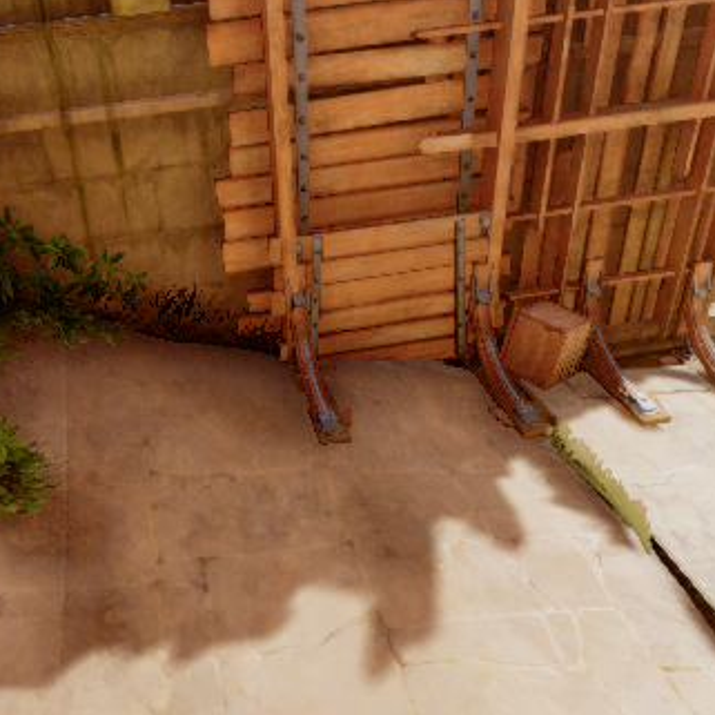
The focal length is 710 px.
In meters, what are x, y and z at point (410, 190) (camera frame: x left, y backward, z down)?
(-0.45, -6.98, -1.59)

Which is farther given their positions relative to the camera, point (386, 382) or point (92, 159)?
point (386, 382)

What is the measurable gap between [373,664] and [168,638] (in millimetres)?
1297

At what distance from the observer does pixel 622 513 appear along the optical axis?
6.06 m

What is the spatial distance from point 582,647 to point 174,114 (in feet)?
16.8

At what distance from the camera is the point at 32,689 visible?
12.9 ft

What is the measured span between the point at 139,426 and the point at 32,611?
1849mm

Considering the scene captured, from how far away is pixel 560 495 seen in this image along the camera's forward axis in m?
6.19

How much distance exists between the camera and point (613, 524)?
5.94m

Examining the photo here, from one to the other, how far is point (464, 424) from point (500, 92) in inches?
116

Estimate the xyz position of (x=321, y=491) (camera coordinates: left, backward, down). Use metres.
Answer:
(0.32, -5.69, 1.06)

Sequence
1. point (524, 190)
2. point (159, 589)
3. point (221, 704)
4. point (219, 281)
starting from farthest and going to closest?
point (524, 190), point (219, 281), point (159, 589), point (221, 704)

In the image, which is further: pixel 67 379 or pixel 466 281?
pixel 466 281

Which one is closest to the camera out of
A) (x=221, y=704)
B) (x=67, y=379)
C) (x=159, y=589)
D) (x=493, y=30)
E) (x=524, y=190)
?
(x=221, y=704)

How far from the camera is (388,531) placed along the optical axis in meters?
5.43

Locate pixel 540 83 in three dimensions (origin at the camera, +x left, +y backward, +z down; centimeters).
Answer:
(-161, -701, -253)

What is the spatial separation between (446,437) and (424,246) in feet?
6.03

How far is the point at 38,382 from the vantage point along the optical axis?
18.9 feet

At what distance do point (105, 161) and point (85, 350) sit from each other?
173cm

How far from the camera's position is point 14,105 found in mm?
5608

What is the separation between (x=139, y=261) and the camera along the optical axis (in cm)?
664

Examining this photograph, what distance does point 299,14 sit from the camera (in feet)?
19.2
